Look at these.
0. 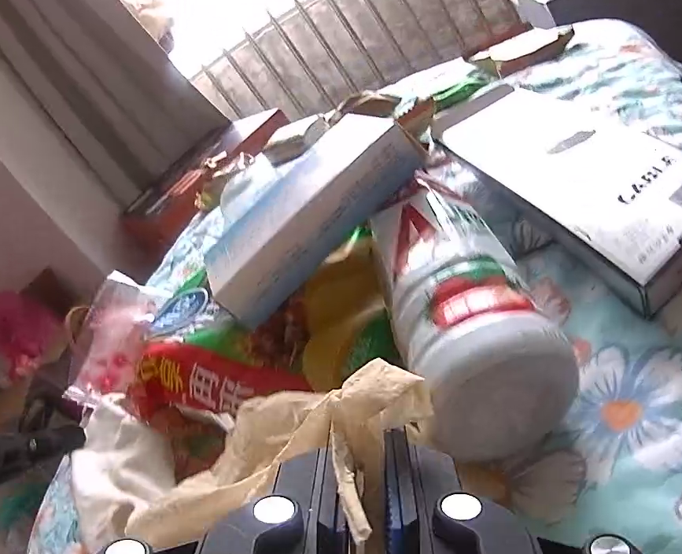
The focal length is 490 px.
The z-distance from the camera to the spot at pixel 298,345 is 10.5 in.
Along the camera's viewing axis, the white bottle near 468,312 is 6.6 in out.
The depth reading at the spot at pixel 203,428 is 11.2 in.
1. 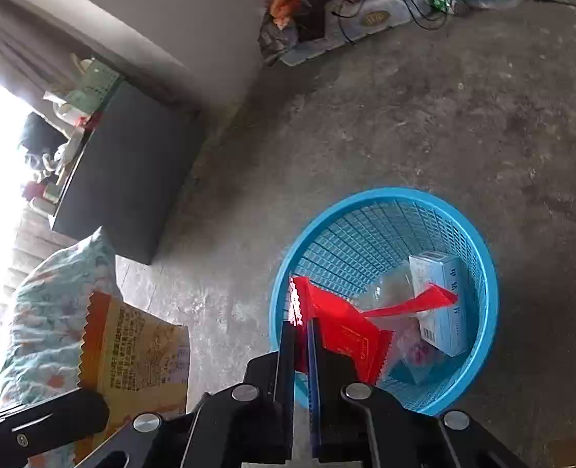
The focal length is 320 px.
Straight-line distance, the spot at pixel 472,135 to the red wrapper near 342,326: 21.3 in.
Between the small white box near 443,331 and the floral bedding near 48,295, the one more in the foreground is the small white box.
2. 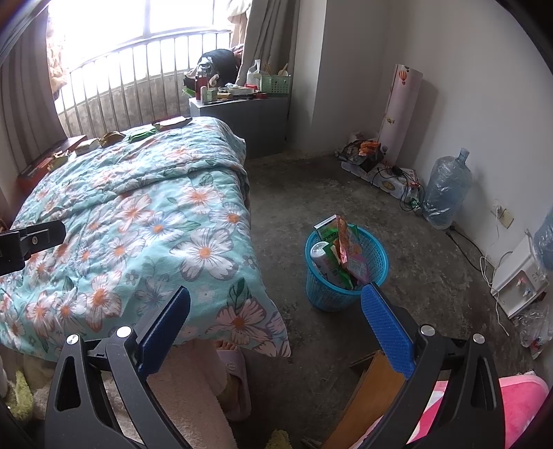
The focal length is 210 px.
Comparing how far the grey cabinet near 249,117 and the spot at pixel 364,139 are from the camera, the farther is the spot at pixel 364,139.
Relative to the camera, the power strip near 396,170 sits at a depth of 47.5 in.
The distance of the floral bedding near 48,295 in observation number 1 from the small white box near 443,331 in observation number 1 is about 23.5 in.
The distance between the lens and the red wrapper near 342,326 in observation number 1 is 5.3 in.
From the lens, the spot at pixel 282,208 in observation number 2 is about 41.0 in away.
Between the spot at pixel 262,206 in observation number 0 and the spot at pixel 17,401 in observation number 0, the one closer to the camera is the spot at pixel 262,206 in observation number 0.
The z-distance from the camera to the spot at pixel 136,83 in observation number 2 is 59.7 in.
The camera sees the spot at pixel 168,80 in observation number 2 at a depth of 66.4 in.
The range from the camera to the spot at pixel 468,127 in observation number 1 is 20.3 in.
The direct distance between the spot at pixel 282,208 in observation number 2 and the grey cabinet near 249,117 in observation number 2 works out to 23.6 in.
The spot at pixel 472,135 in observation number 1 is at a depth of 19.9 in.
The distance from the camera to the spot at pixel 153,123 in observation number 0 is 58.9 in.
